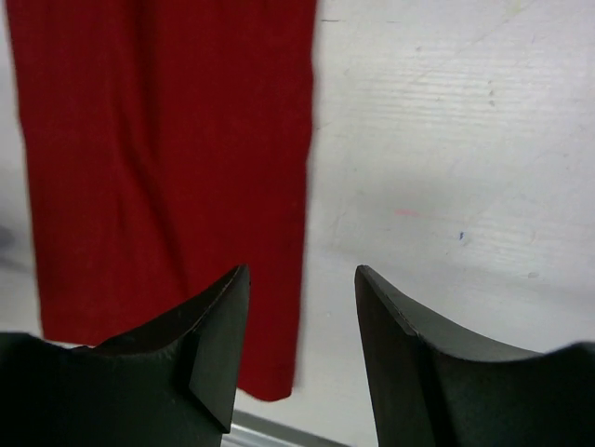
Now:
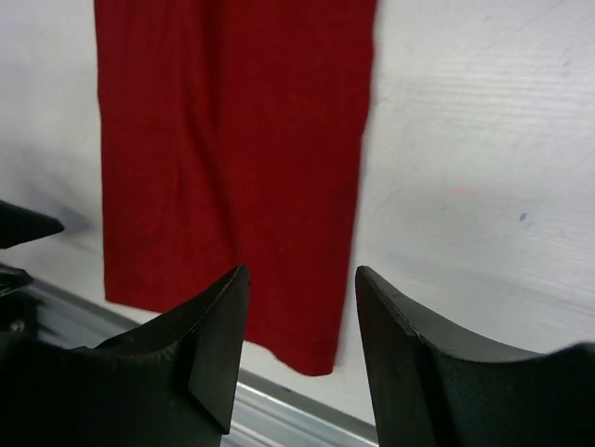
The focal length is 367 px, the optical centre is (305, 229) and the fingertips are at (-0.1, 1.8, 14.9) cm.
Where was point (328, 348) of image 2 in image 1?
[286, 371]
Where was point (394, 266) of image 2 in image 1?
[345, 287]
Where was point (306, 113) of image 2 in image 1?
[250, 139]
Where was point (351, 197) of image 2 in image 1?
[300, 222]
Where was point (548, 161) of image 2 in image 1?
[481, 183]
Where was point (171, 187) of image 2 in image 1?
[110, 217]
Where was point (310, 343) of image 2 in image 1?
[268, 368]
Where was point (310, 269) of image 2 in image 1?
[263, 294]
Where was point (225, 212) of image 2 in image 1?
[171, 242]
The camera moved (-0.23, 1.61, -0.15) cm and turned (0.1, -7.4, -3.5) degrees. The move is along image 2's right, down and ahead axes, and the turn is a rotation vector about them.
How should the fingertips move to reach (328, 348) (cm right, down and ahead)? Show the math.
Same point in image 1: (286, 371)
Lens distortion: small
Without the rotation = (286, 371) rotated by (-0.1, 7.4, 3.5) degrees = (325, 372)
Parallax in y = 372 - 348 = 24 px
Pixels from centre = 372 - 229 = 143 px
Depth = (focal length * move down - pixels from centre * move ahead) / parallax = (367 * 1.61 - 143 * (-0.15)) / 24 = (590.87 - (-21.45)) / 24 = 612.32 / 24 = 25.5 cm
Right of the camera = (x - centre x) * depth / focal length = (328 - 305) * 25.5 / 367 = 1.6 cm
Down from the camera = (y - centre y) * depth / focal length = (348 - 229) * 25.5 / 367 = 8.3 cm
From the fingertips = (right, down, depth) - fingertips = (1.6, 8.3, 25.5) - (-0.1, 1.8, 14.9) = (1.7, 6.5, 10.6) cm
Between the fingers? no
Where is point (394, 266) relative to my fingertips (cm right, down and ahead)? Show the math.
Same point in image 1: (345, 287)
Lens distortion: small
Without the rotation = (345, 287) rotated by (-0.1, 7.4, 3.5) degrees = (390, 293)
Parallax in y = 293 - 266 = 27 px
Pixels from centre = 293 - 229 = 64 px
Depth = (focal length * move down - pixels from centre * move ahead) / parallax = (367 * 1.61 - 64 * (-0.15)) / 27 = (590.87 - (-9.6)) / 27 = 600.47 / 27 = 22.2 cm
Right of the camera = (x - centre x) * depth / focal length = (394 - 305) * 22.2 / 367 = 5.4 cm
Down from the camera = (y - centre y) * depth / focal length = (266 - 229) * 22.2 / 367 = 2.2 cm
From the fingertips = (right, down, depth) - fingertips = (5.4, 2.2, 22.2) - (-0.1, 1.8, 14.9) = (5.5, 0.4, 7.3) cm
Between the fingers? no
